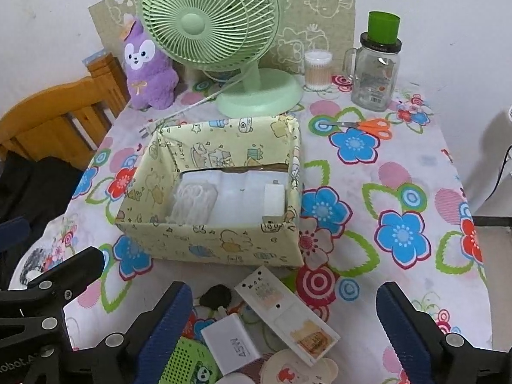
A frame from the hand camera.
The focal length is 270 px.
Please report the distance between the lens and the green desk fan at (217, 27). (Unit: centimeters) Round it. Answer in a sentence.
The green desk fan at (217, 27) lies at roughly 27 cm from the camera.
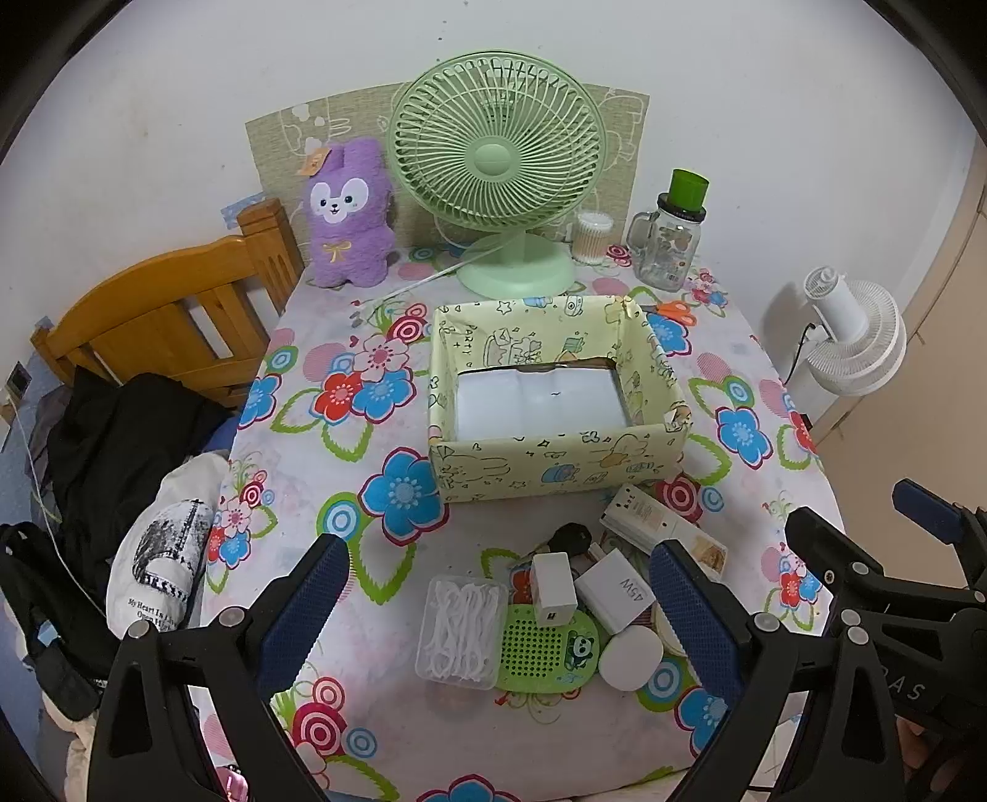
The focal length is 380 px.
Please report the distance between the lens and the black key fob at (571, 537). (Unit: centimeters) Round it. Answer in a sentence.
The black key fob at (571, 537) lies at roughly 31 cm from the camera.
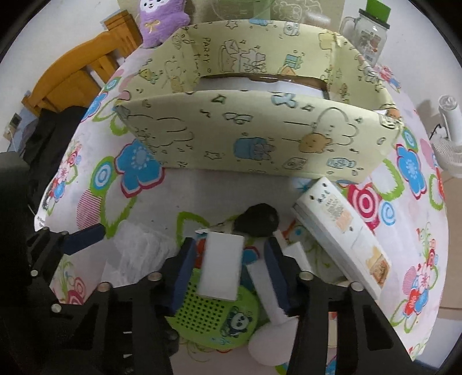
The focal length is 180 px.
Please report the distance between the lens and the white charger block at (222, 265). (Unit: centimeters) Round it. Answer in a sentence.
The white charger block at (222, 265) lies at roughly 11 cm from the camera.
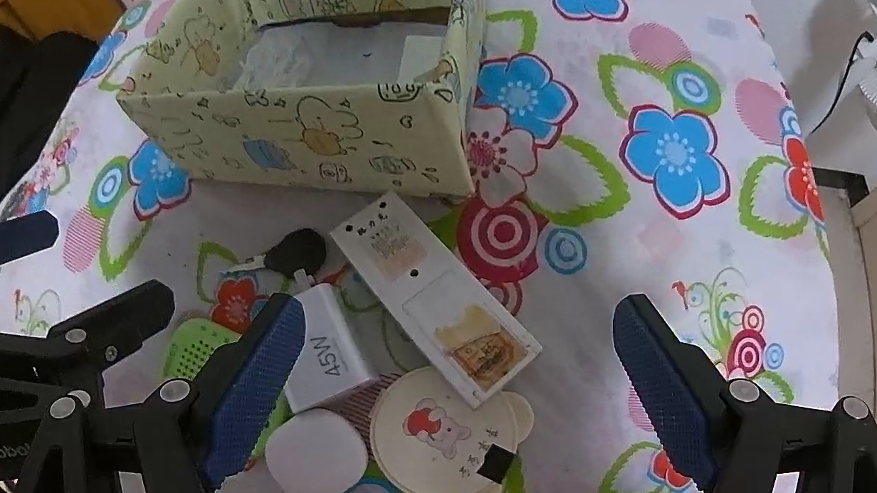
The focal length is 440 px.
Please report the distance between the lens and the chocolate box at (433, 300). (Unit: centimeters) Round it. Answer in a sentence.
The chocolate box at (433, 300) lies at roughly 21 cm from the camera.
